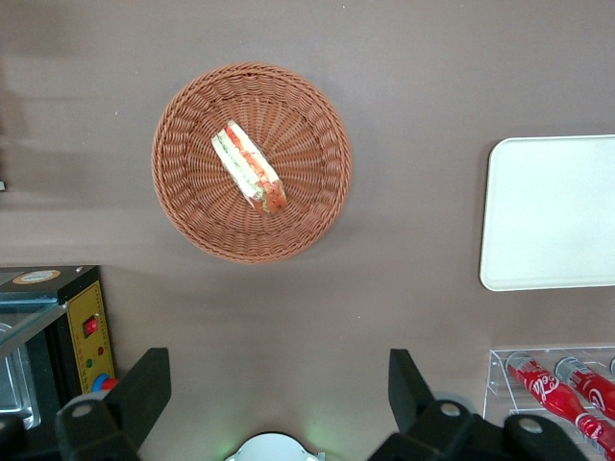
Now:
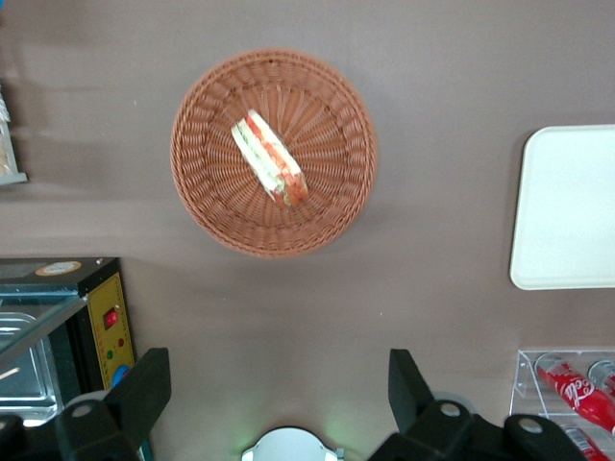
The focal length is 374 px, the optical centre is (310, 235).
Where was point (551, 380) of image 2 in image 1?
[520, 377]
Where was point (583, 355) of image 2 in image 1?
[551, 353]
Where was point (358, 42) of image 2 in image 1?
[333, 58]
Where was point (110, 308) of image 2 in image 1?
[90, 316]
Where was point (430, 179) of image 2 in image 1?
[402, 186]
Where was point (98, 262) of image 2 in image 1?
[78, 270]
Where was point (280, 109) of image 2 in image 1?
[258, 120]
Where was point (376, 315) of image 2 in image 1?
[354, 318]
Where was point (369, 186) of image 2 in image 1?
[345, 194]
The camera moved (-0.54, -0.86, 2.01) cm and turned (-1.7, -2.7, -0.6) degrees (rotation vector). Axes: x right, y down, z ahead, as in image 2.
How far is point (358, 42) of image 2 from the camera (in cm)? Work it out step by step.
Same point in image 1: (333, 58)
Lens distortion: small
With the camera's turn undone = (333, 58) rotated by (1.7, 2.7, 0.6) degrees = (353, 44)
Disparity in x = 353 - 358 = -5 px, too small to triangulate
Depth by eye ≈ 53.9 cm
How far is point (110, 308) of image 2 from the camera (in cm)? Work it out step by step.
Same point in image 1: (90, 316)
Lens distortion: small
With the camera's turn undone = (90, 316) rotated by (1.7, 2.7, 0.6) degrees = (114, 300)
Disparity in y = 300 - 308 = -8 px, too small to triangulate
Depth by eye ≈ 59.8 cm
